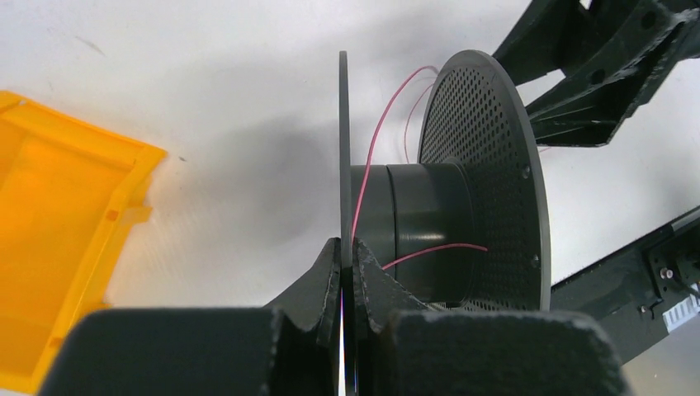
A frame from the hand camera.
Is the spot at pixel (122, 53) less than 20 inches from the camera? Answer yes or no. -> Yes
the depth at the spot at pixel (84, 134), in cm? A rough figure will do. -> 27
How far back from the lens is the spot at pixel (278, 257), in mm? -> 338
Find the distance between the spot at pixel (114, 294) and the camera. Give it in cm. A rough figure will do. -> 31
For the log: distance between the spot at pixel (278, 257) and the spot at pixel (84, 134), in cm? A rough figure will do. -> 18
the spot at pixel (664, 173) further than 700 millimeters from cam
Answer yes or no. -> No
